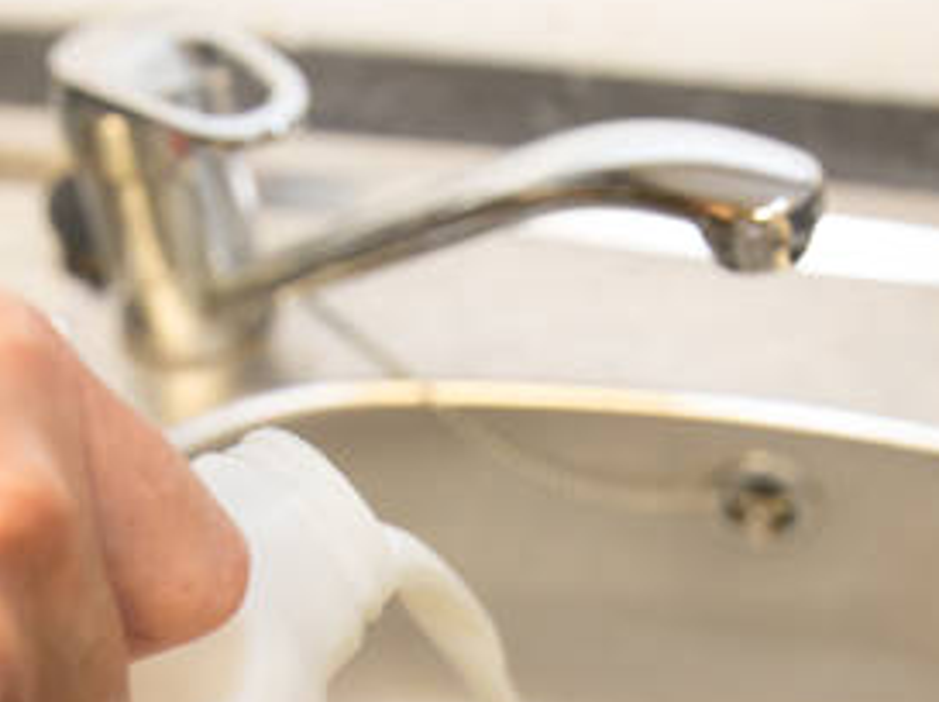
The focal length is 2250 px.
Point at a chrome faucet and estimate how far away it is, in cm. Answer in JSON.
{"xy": [249, 98], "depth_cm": 55.1}
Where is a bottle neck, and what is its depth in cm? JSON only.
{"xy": [304, 541], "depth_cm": 44.2}
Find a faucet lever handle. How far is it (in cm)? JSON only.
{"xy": [184, 80], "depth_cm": 53.6}
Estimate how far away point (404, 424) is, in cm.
61.2
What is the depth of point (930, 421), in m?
0.59
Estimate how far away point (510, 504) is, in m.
0.63
